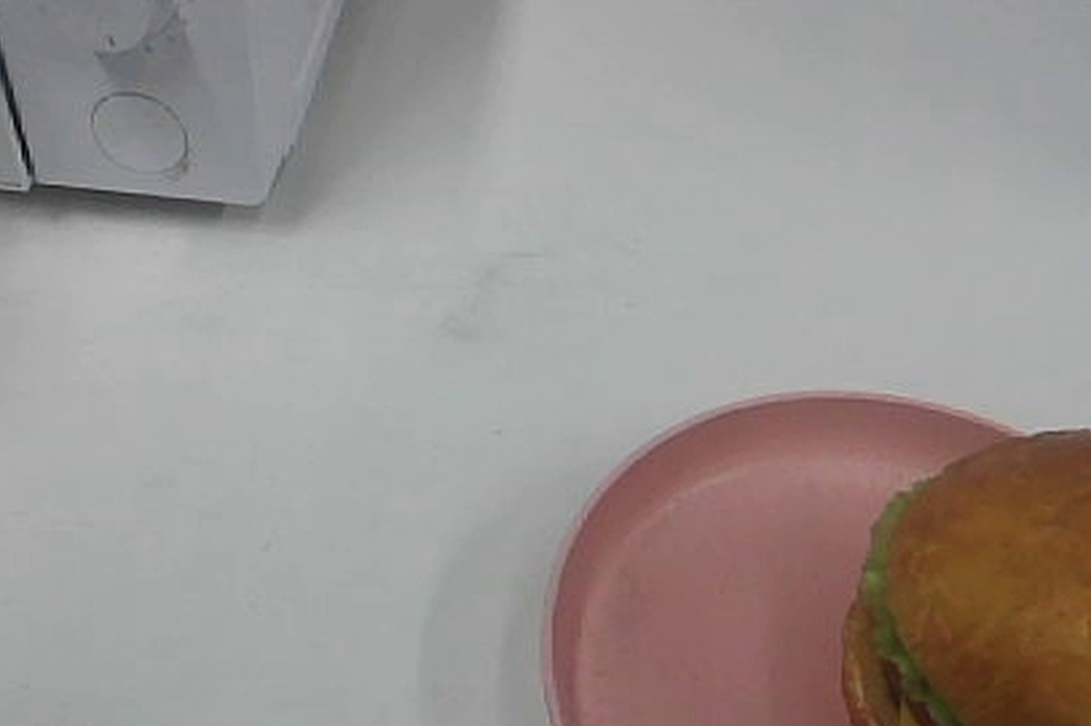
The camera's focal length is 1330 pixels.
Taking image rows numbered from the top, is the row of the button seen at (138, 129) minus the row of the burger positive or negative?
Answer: negative
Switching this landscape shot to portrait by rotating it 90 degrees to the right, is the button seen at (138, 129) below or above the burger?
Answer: above
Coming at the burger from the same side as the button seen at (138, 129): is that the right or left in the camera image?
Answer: left
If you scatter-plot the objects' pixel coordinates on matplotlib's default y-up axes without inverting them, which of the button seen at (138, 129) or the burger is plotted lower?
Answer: the button
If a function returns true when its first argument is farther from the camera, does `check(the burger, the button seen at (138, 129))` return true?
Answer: no
